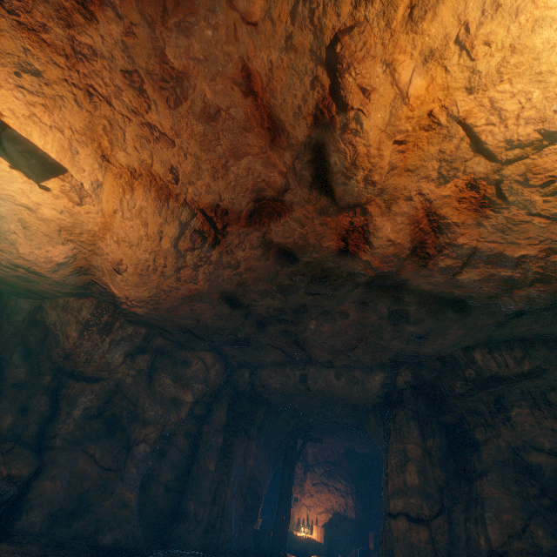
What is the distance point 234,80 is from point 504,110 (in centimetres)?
306

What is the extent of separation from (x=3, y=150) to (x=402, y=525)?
10793 millimetres

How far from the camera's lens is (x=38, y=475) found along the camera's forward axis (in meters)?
6.24

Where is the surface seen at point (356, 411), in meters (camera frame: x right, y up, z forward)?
(2.85, -4.86, 10.20)

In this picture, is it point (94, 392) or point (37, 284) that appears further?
point (94, 392)

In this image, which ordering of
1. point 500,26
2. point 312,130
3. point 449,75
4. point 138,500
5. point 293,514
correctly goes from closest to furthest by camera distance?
point 500,26, point 449,75, point 312,130, point 138,500, point 293,514

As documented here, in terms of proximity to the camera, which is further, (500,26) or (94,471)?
(94,471)

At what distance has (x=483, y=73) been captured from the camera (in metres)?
2.77

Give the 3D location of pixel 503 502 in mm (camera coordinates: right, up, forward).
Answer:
(4686, -4668, 5801)

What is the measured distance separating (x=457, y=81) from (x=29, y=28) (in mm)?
5091

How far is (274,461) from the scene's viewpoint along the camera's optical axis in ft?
39.6

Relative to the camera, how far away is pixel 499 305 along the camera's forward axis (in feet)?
17.0

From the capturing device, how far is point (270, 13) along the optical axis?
2.96m

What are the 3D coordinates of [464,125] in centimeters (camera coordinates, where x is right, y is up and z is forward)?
(210, 173, 315)

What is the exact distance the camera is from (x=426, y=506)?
6.31m

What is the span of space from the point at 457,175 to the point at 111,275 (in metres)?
6.79

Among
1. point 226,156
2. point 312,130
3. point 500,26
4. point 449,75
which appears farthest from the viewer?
point 226,156

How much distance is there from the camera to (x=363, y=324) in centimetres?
707

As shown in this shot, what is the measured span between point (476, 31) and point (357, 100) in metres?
1.14

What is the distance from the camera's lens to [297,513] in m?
15.2

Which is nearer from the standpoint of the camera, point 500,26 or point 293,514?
point 500,26

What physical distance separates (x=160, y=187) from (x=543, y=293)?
6.68m

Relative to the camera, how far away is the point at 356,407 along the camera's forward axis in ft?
32.2
